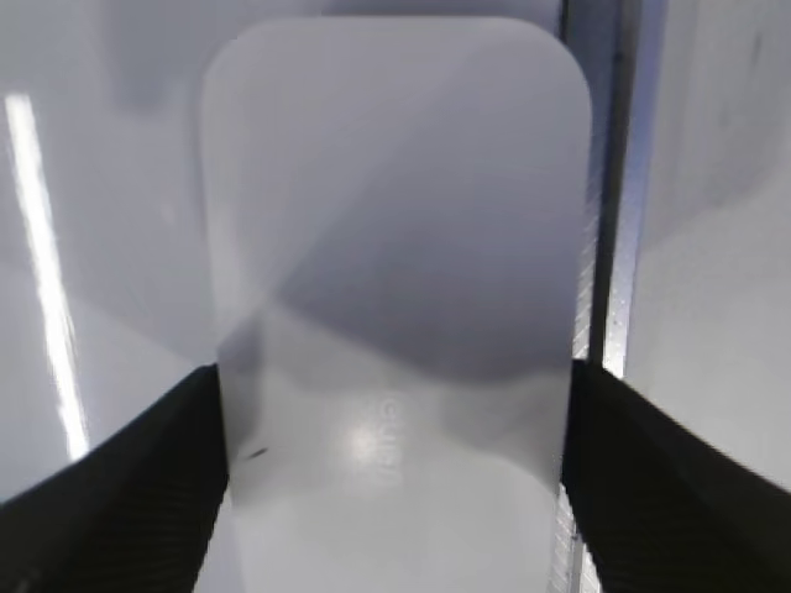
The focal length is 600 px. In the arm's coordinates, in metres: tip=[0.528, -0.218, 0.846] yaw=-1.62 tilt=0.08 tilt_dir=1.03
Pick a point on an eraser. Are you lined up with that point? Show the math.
Eraser: at (396, 273)
Where the gripper would land: (392, 401)
Error right in the picture ≈ 0.001 m
Error up in the picture ≈ 0.032 m
Picture right, in the arm's axes = (cos(yaw), sin(yaw)) = (cos(-1.62), sin(-1.62)) = (-0.049, -0.999)
Picture up, in the arm's axes = (-sin(yaw), cos(yaw)) = (0.999, -0.049)
Move = error right × picture right + error up × picture up = 0.001 × (-0.049, -0.999) + 0.032 × (0.999, -0.049) = (0.032, -0.003) m
Target = tip + move = (0.528, -0.218) + (0.032, -0.003) = (0.560, -0.221) m
Distance to move = √(0.032² + (-0.003)²) = 0.032 m
Lined up (within 0.02 m)? 0.032 ≥ 0.02, so no
